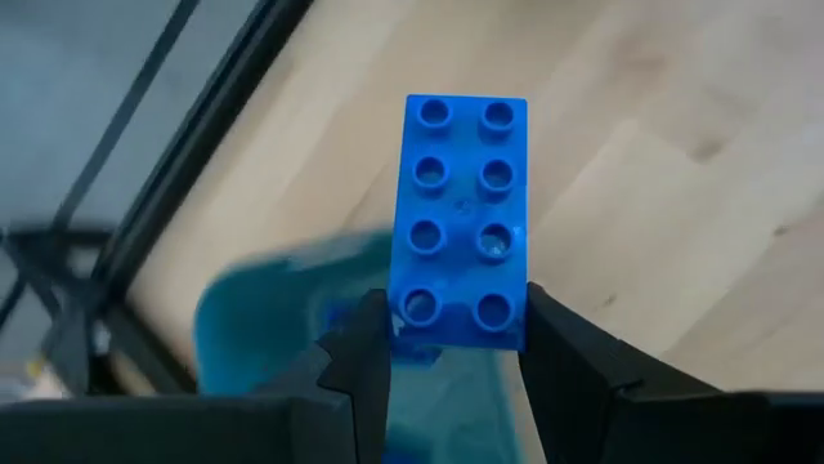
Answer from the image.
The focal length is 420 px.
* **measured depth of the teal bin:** 229 millimeters
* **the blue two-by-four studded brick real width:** 30 millimeters
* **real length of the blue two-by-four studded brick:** 61 millimeters
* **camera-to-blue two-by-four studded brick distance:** 97 millimeters
